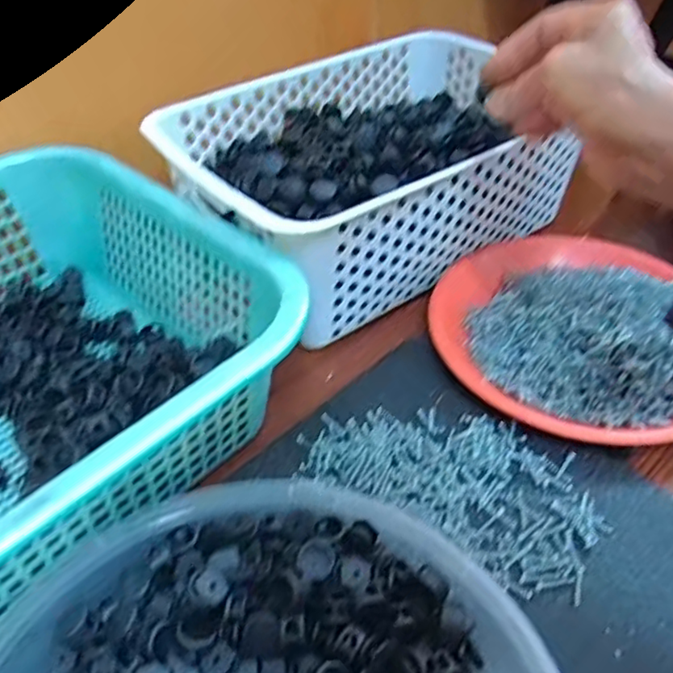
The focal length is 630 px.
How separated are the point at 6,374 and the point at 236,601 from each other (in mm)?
225

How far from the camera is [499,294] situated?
0.452 meters

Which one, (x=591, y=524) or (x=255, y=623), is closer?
(x=255, y=623)

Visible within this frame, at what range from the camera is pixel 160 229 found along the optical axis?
41.2 cm

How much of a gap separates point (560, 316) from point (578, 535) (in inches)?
5.58

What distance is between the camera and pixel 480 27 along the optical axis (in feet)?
2.373

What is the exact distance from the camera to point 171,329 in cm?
44.1

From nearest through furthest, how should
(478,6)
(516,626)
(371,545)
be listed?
(516,626)
(371,545)
(478,6)

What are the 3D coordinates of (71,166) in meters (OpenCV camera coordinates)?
(-0.184, -0.118, 0.434)

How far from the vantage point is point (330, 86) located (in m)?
0.542

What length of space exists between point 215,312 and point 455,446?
170 mm

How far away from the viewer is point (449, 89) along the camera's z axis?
58.2 cm

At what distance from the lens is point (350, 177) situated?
0.401 meters

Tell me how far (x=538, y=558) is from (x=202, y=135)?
384 mm

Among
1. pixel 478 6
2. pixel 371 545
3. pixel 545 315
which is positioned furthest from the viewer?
pixel 478 6

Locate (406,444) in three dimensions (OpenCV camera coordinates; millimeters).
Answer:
(40, 62, 359)

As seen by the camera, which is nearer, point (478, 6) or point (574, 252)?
point (574, 252)

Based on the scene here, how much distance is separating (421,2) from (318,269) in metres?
0.495

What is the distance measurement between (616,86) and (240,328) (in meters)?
0.240

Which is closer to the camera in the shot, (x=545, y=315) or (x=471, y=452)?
(x=471, y=452)

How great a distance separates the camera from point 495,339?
41.9 centimetres

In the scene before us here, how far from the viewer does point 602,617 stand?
0.952 feet

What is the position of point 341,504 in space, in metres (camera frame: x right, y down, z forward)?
(0.003, 0.081, 0.301)
